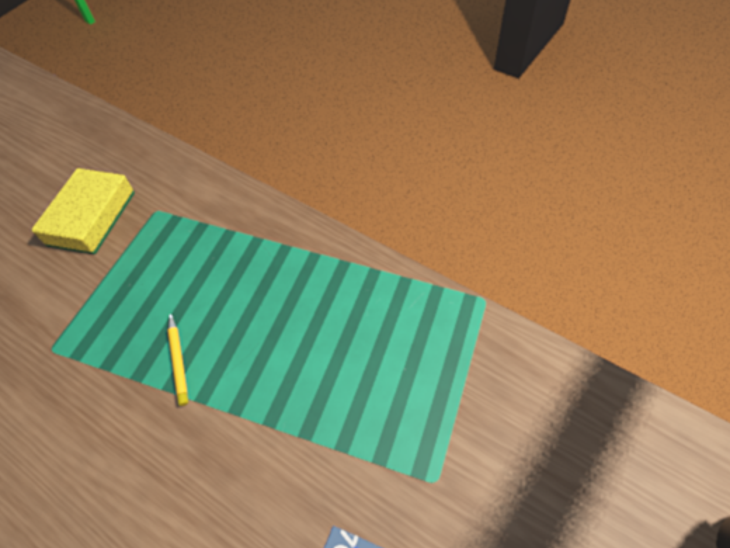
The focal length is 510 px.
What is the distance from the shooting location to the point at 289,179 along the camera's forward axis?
80.00 inches

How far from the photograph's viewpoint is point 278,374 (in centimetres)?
58.0

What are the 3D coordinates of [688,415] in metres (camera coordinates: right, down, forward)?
(0.342, 0.149, 0.527)

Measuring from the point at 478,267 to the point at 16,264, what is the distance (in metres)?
1.36

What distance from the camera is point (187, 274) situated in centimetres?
66.3

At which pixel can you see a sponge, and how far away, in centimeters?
(84,211), 68.6 centimeters

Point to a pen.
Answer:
[177,364]

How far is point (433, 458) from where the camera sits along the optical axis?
0.52 meters

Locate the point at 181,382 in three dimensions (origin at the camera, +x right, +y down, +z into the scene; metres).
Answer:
(-0.200, 0.119, 0.570)

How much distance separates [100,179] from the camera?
718mm

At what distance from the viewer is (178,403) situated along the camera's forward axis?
1.832ft

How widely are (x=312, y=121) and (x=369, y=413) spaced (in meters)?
1.86

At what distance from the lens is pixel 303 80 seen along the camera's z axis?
2375mm

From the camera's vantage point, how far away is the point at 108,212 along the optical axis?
0.70 m
